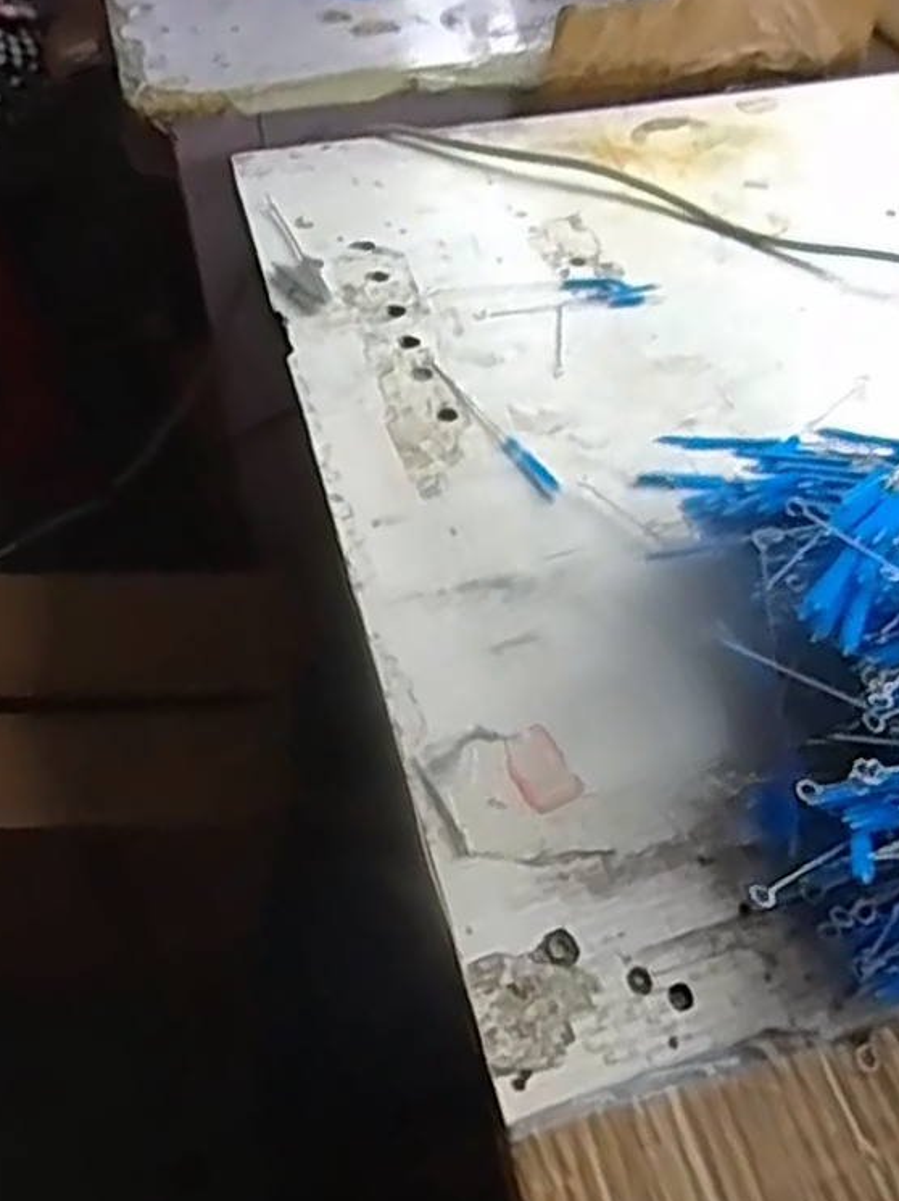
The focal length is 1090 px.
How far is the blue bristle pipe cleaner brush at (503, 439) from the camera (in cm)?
57.3
